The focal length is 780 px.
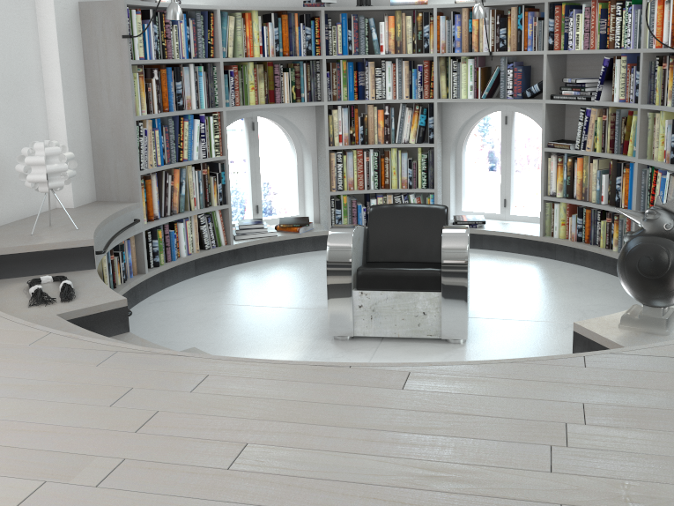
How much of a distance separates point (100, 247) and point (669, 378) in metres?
3.49

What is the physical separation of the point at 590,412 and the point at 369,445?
0.62 m

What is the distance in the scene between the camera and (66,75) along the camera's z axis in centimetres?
516

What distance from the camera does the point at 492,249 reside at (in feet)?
21.7

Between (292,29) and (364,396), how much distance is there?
4.64 metres

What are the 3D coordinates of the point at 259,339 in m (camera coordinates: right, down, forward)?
(-0.46, 0.52, 4.74)

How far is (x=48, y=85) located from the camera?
16.9ft

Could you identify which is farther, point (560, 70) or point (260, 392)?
point (560, 70)

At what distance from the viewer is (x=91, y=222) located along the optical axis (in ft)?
15.9

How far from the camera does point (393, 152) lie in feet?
22.0

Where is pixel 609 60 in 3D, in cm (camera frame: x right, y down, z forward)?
(199, -140, 557)

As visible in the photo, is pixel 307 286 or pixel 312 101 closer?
pixel 307 286

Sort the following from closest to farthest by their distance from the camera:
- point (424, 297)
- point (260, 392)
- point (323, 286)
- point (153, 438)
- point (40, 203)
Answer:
point (153, 438) < point (260, 392) < point (424, 297) < point (40, 203) < point (323, 286)

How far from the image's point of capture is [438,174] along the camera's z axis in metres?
6.71

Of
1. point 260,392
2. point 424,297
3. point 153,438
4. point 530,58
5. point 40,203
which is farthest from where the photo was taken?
point 530,58

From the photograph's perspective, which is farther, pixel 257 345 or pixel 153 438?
pixel 257 345

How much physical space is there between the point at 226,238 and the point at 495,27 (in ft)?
9.10

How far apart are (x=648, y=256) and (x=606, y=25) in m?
3.09

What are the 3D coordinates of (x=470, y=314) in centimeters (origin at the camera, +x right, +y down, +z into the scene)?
(87, 40, 506)

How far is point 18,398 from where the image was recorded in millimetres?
2360

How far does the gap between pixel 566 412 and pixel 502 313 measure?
2.95m

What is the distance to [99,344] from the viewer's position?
2.78m

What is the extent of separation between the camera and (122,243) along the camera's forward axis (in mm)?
5416
